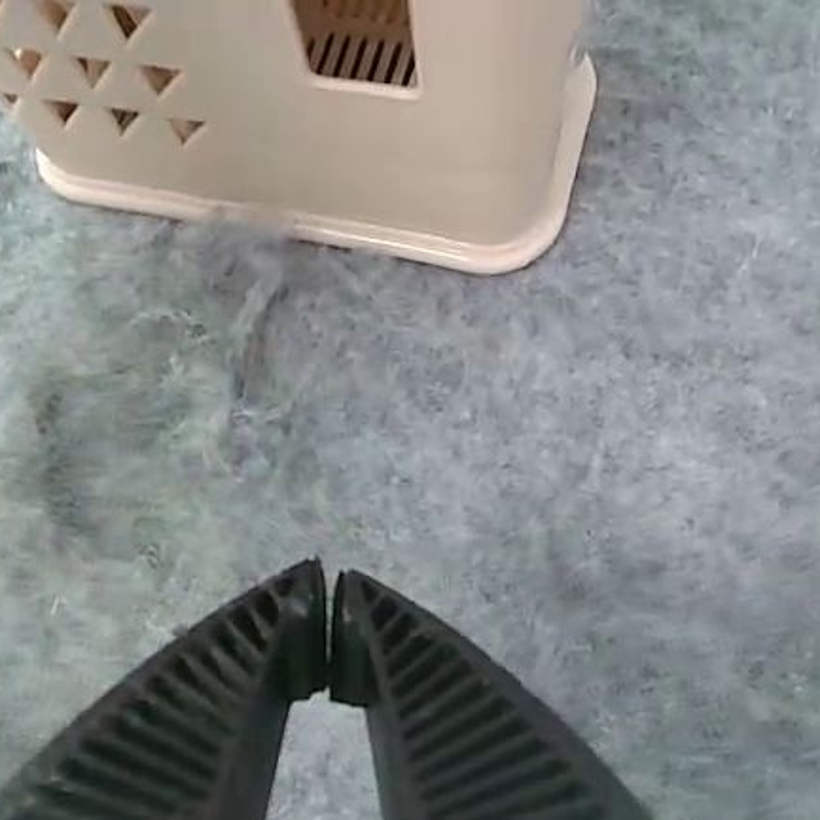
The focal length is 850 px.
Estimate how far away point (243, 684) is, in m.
0.102
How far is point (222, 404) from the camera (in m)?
0.199
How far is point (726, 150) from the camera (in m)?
0.205
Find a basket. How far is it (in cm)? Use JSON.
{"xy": [400, 127], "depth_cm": 16.5}
